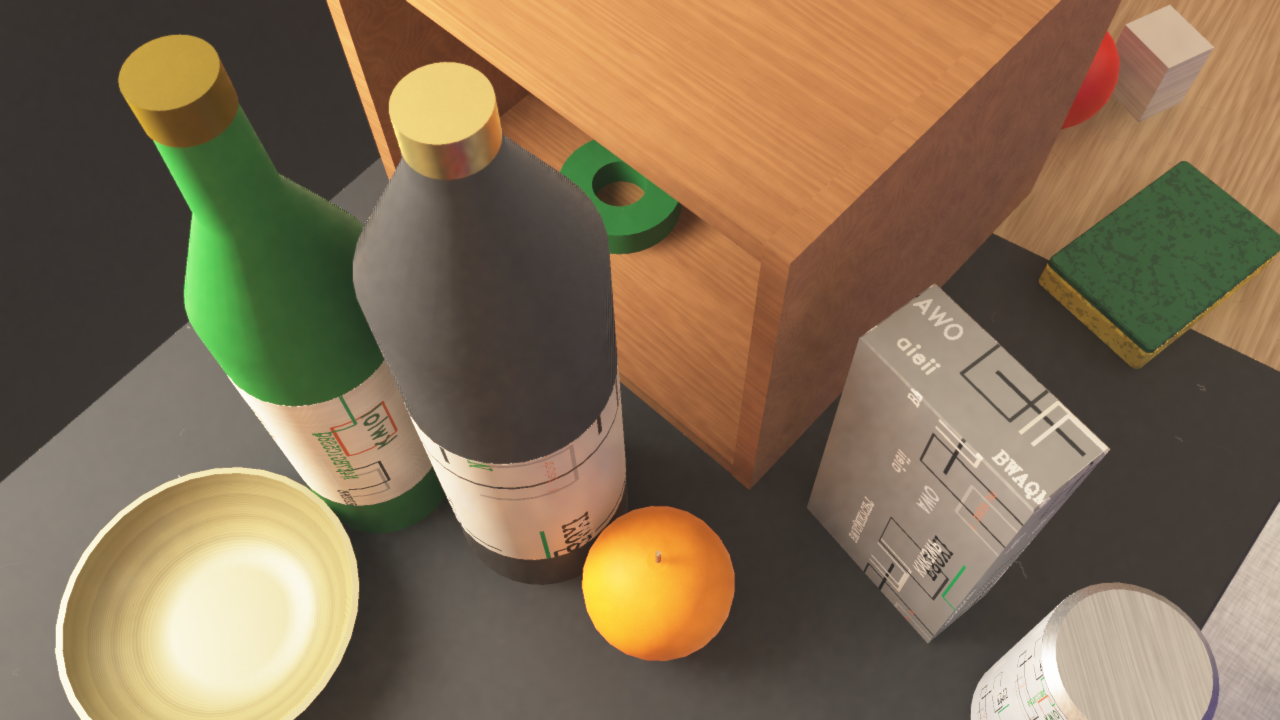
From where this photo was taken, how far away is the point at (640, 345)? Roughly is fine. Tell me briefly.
About 25in.

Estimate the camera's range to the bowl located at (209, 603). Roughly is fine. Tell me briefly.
Somewhere near 22in.

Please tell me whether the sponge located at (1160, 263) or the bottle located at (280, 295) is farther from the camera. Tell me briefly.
I'd go with the sponge.

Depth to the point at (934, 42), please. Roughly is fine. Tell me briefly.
It's roughly 18in from the lens.

